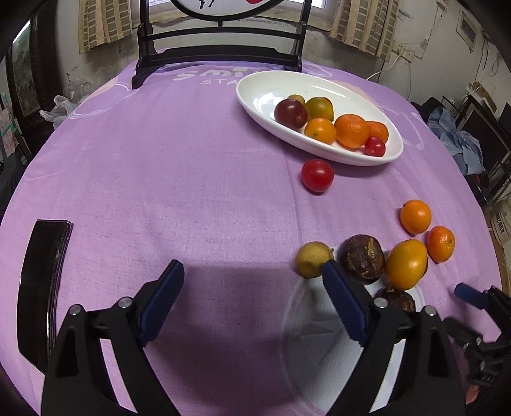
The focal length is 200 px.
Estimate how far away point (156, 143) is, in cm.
19.4
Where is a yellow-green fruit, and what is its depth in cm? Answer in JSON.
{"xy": [315, 253], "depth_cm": 12.3}
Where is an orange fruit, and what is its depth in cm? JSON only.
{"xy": [415, 212], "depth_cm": 14.9}
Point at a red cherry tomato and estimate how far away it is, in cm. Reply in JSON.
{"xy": [316, 172], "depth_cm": 16.3}
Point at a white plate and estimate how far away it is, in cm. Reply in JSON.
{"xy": [259, 91], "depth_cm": 26.4}
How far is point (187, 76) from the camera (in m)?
0.311
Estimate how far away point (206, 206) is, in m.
0.158
